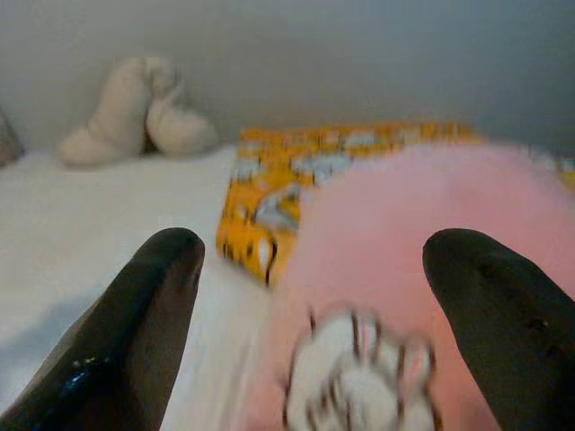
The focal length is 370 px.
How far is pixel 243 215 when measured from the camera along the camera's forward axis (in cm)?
64.7

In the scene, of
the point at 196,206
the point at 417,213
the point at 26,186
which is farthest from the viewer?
the point at 26,186

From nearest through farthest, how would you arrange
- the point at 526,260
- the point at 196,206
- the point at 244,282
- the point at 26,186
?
the point at 526,260 < the point at 244,282 < the point at 196,206 < the point at 26,186

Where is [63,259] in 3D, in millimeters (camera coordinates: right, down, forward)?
(-348, 74, 562)

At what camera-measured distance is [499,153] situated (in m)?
0.303

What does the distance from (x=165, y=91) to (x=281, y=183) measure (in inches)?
21.22

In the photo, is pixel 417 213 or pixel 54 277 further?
pixel 54 277

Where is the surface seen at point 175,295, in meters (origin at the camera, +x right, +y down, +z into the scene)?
(-0.025, 0.019, 0.080)

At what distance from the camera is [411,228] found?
221 millimetres

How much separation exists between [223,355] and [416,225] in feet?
0.761

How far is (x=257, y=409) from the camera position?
0.581 feet

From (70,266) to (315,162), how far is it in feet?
1.922

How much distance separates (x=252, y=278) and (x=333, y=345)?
306 mm

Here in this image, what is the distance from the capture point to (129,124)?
3.501 feet

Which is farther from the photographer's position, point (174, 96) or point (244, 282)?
point (174, 96)

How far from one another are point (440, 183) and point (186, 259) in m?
0.215

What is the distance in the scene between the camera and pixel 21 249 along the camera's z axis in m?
0.605

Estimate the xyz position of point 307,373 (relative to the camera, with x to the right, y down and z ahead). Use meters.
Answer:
(0.010, 0.078, 0.174)

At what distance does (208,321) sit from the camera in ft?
1.310

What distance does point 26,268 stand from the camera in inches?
21.44

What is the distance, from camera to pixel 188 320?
3.70 inches

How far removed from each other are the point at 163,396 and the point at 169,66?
1137 mm

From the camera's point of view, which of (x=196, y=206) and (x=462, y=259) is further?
(x=196, y=206)
